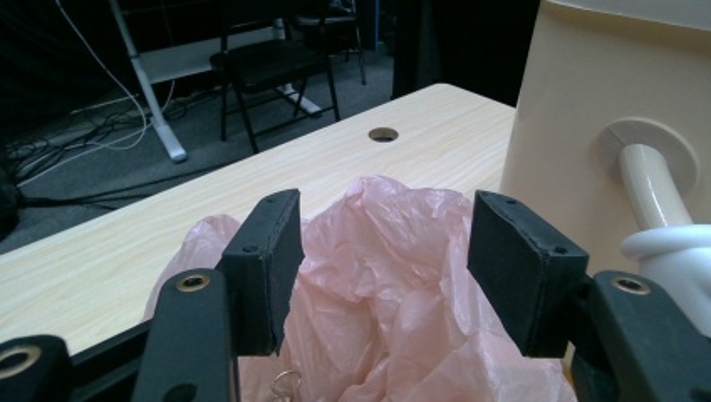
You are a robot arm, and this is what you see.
Which has more distance from the camera: point x=269, y=72 or the bag seen at x=376, y=283?

Point x=269, y=72 is the farther one.

If I'm looking through this camera, how far away is point x=185, y=118?

203.6 centimetres, roughly.

What's the length of the vector from point x=207, y=116 to the bag seen at x=376, y=283?

Straight line: 206.1 centimetres.

How far does the camera sit from point x=207, y=116?

I'd estimate 204.4 centimetres.

Depth reading at point x=118, y=225?

44.4 centimetres.

Give me the direct distance from point x=415, y=104 to point x=185, y=118.

Close to 174.3 centimetres.

What is the true 3D distance from point x=269, y=72 to point x=359, y=156?

About 101.8 centimetres, straight-line.

Which is further off, point x=359, y=156 or point x=415, y=104?

Point x=415, y=104 is further.

